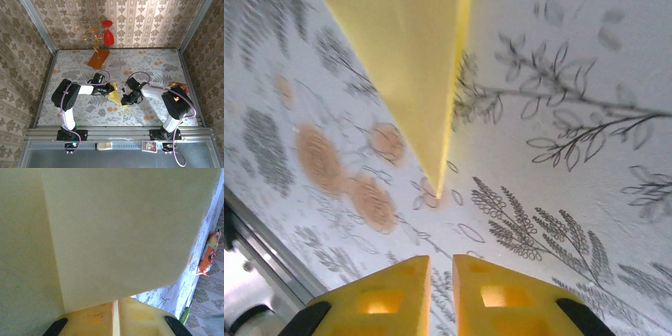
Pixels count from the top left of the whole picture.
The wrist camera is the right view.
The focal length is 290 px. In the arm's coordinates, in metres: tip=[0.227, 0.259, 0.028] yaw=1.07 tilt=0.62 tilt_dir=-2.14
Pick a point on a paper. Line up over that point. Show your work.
Paper: at (411, 70)
Spot straight below the gripper: (472, 235)
Error right in the picture ≈ -0.024 m
Error up in the picture ≈ 0.059 m
Picture right, in the arm's axes = (cos(yaw), sin(yaw)) = (cos(1.07), sin(1.07)) = (0.480, 0.877)
Picture up, in the arm's axes = (-sin(yaw), cos(yaw)) = (-0.877, 0.480)
Move = error right · picture right + error up · picture up = -0.024 · (0.480, 0.877) + 0.059 · (-0.877, 0.480) = (-0.063, 0.007) m
Goal = tip + move = (0.227, 0.259) + (-0.063, 0.007) = (0.164, 0.266) m
Distance to move = √((-0.063)² + 0.007²) = 0.063 m
Lined up before the move (within 0.02 m)? 0.063 ≥ 0.02, so no
